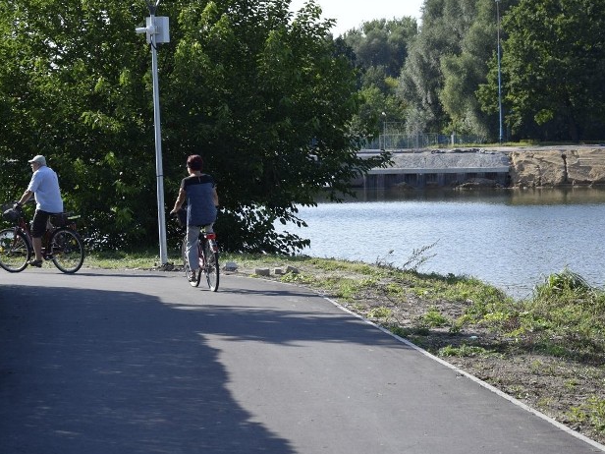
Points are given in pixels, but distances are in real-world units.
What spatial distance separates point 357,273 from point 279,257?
421cm

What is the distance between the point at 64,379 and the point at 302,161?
57.6 ft

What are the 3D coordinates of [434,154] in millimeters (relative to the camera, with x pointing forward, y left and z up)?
(78976, -9393, 5132)

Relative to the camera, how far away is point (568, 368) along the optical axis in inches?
388

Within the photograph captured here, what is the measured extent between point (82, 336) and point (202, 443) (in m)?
4.38

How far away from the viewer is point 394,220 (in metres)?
45.7

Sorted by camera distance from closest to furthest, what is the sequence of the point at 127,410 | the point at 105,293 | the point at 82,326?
the point at 127,410
the point at 82,326
the point at 105,293

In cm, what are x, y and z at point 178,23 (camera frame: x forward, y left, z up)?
(2514, 283, 463)

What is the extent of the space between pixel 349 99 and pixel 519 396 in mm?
19069

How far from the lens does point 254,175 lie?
2588cm

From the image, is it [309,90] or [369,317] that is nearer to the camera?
[369,317]

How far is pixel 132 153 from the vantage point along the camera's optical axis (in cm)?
2508

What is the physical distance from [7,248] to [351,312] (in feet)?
25.3

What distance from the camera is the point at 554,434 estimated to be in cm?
724

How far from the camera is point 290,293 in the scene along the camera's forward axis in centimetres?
1526

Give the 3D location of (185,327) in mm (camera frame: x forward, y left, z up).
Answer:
(11699, 1247, -1069)

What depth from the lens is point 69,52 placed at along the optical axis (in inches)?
995

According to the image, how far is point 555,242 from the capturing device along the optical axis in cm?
3342

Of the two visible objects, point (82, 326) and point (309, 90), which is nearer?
point (82, 326)

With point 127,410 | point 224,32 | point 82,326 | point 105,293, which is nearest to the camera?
point 127,410

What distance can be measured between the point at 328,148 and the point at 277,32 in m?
4.08

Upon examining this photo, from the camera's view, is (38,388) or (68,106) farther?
(68,106)

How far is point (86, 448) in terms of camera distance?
673 cm
